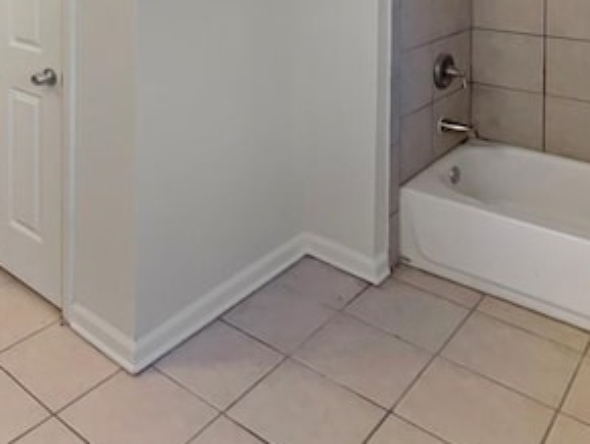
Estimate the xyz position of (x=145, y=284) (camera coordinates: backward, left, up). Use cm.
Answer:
(-234, 51, -21)

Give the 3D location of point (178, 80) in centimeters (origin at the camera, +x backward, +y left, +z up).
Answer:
(-231, 40, 48)

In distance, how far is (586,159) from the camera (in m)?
3.48

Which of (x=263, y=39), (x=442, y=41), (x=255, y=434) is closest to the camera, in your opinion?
(x=255, y=434)

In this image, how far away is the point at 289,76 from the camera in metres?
2.94

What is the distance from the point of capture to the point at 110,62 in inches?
85.6

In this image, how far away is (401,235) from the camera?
10.4ft

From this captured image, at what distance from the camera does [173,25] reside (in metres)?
2.23

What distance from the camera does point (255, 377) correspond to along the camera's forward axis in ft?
7.85

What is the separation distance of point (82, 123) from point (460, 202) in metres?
1.57

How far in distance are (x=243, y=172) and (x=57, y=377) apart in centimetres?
104

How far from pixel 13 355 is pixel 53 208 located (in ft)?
1.81

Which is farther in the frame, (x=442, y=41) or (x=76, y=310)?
(x=442, y=41)

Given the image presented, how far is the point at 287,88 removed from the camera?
2.94 m

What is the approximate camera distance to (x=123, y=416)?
2.13m

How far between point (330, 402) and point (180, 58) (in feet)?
3.97

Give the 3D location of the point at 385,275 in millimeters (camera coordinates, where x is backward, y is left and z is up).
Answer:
(-3080, -355, -214)

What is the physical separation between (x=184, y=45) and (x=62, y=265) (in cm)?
95

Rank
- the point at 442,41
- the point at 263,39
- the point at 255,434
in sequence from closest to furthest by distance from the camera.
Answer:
1. the point at 255,434
2. the point at 263,39
3. the point at 442,41

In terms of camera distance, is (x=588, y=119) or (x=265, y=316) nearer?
(x=265, y=316)

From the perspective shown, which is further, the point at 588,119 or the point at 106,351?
the point at 588,119

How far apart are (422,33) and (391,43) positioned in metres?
0.31

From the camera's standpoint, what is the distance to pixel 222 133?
2.60m
